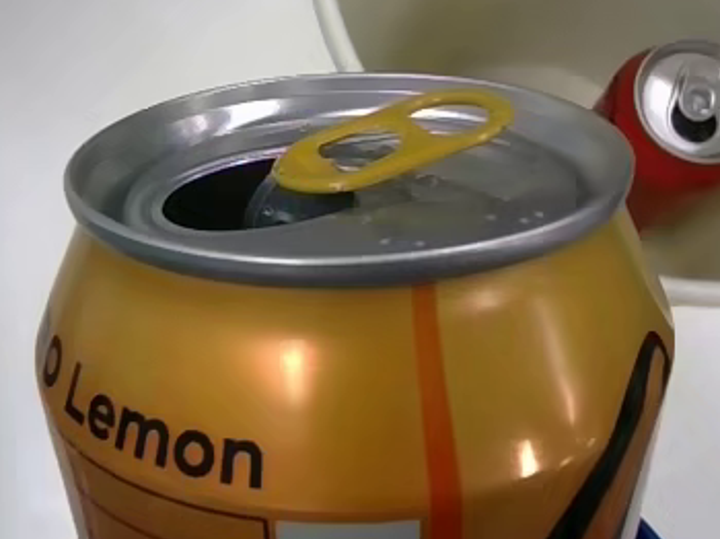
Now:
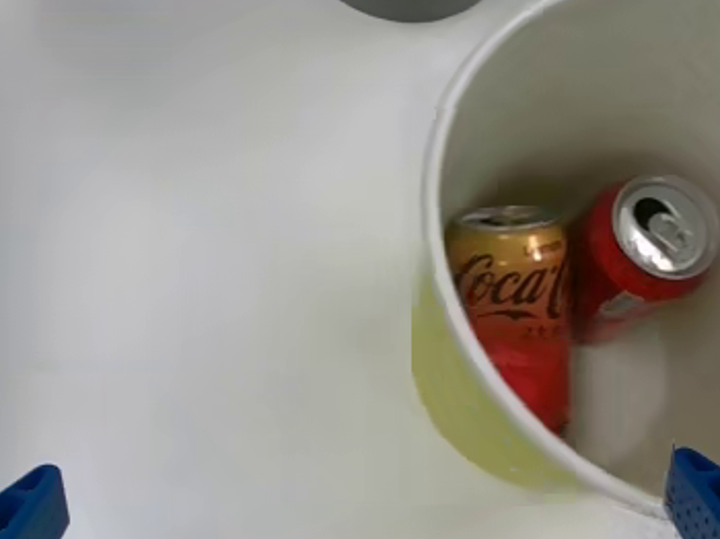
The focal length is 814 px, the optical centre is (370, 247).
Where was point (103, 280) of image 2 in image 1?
[31, 245]
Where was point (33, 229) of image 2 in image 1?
out of view
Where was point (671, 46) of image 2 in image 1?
out of view
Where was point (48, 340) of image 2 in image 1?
out of view
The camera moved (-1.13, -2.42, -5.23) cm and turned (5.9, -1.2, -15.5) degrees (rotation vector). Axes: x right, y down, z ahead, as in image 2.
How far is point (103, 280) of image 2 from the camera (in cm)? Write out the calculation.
In image 1: (31, 245)
Lens distortion: small
Corrected for the turn = (31, 245) rotated by (-5.9, 1.2, 15.5) degrees = (52, 240)
Parallax in x = 52 - 103 = -51 px
Pixels from centre = 52 - 370 = -318 px
Depth = (focal length * move right - pixels from centre * move ahead) / parallax = (814 * (-1.13) - (-318) * (-5.23)) / (-51) = (-919.82 - 1663.14) / (-51) = -2582.96 / (-51) = 50.6 cm
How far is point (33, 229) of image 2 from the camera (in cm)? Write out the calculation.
In image 1: out of view, so can't triangulate
Estimated depth ≈ 50.1 cm
